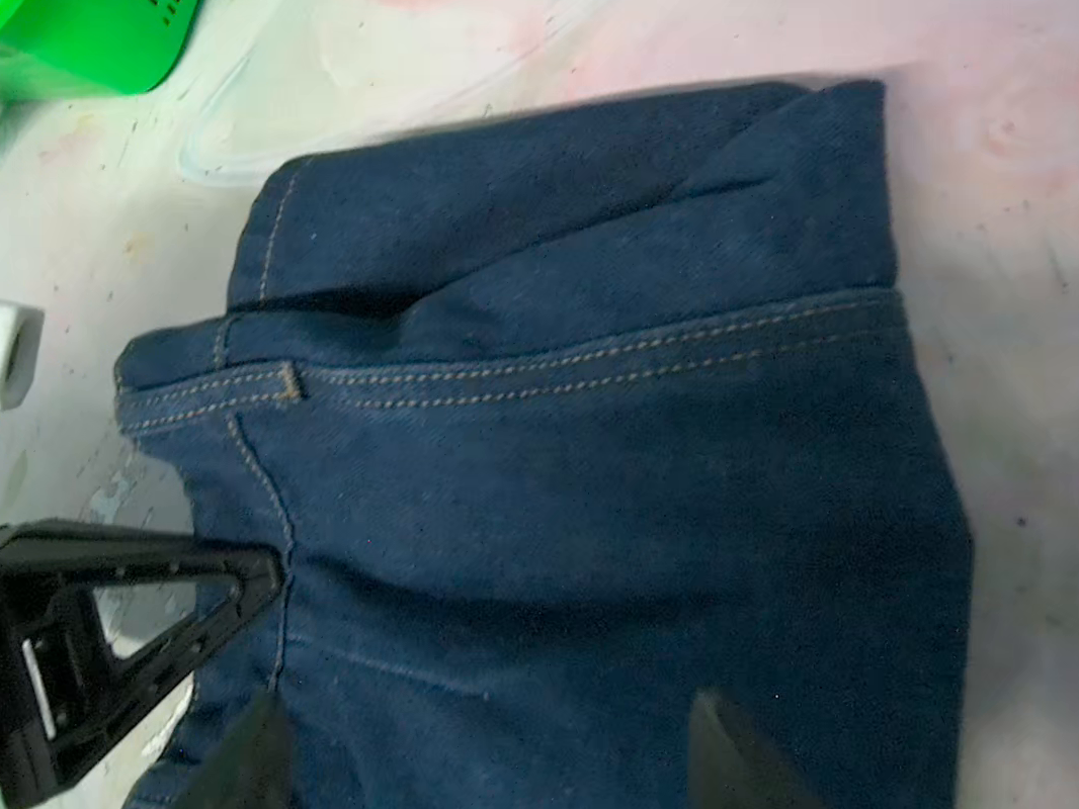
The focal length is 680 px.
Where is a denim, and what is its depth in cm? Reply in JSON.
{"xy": [547, 394], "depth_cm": 17.9}
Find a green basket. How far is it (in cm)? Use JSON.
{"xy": [81, 23], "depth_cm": 35.3}
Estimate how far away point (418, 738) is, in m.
0.184
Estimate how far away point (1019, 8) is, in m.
0.184
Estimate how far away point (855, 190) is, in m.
0.168
